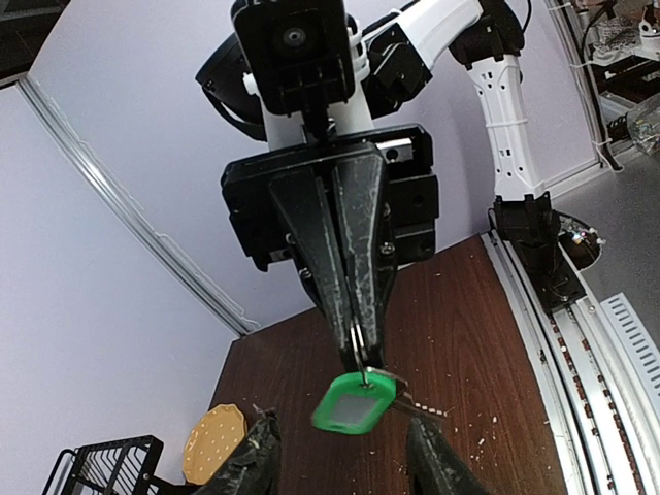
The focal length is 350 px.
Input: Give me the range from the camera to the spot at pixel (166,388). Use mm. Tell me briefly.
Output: Around 679 mm.
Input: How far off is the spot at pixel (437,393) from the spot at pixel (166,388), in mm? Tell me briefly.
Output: Roughly 584 mm in a straight line.
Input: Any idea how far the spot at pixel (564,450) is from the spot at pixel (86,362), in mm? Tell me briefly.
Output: Around 794 mm, point to point.
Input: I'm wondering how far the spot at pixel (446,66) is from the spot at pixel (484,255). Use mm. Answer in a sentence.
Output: It comes to 347 mm.
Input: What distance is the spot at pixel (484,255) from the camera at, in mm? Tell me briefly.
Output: 612 mm, roughly.
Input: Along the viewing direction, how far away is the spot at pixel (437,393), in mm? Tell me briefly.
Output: 461 mm from the camera.
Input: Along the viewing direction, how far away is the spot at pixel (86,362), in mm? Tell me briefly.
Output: Roughly 537 mm.
